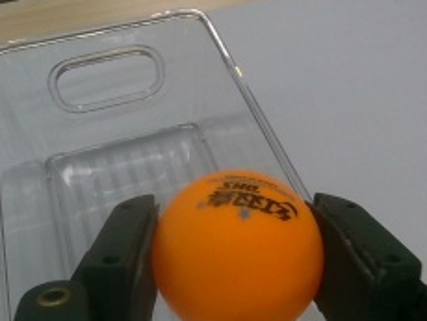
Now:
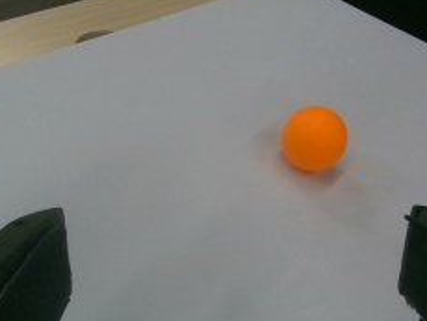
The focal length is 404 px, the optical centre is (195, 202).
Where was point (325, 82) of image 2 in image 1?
out of view
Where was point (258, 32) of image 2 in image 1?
out of view
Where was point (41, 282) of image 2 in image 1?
on the gripper
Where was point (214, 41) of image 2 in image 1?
out of view
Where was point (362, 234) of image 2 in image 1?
out of view
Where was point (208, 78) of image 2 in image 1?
out of view
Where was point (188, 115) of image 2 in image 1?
out of view
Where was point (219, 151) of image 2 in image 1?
out of view
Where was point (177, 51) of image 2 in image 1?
out of view
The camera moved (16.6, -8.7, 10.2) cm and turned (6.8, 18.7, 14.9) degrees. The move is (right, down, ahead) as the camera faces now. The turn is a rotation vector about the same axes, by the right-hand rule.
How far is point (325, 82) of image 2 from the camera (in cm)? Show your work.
In image 1: out of view, so can't triangulate
Depth ≈ 33.1 cm
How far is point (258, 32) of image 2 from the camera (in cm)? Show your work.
In image 1: out of view, so can't triangulate
Depth ≈ 37.0 cm
